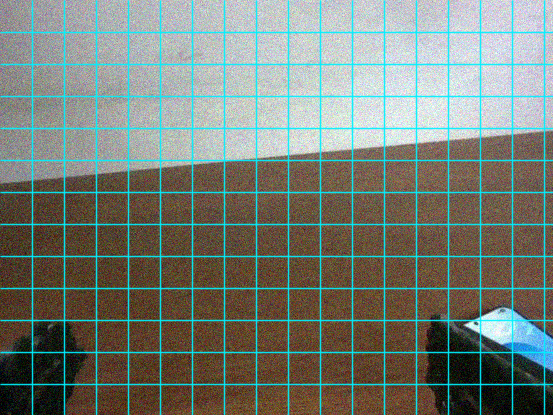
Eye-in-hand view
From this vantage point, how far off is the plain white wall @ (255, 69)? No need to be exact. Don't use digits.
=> twenty-two inches
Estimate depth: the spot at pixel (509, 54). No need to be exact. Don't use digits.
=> twenty-three inches
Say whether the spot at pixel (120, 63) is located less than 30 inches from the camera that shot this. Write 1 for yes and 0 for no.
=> 1
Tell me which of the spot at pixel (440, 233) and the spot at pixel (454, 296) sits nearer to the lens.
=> the spot at pixel (454, 296)
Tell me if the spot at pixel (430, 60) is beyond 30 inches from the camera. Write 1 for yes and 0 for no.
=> 0
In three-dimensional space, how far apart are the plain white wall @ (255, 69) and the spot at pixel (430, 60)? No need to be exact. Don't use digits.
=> ten inches
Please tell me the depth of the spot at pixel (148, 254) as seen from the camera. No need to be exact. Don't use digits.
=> sixteen inches
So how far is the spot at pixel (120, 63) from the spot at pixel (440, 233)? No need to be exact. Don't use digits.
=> nineteen inches
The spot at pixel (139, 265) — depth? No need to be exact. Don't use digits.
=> sixteen inches
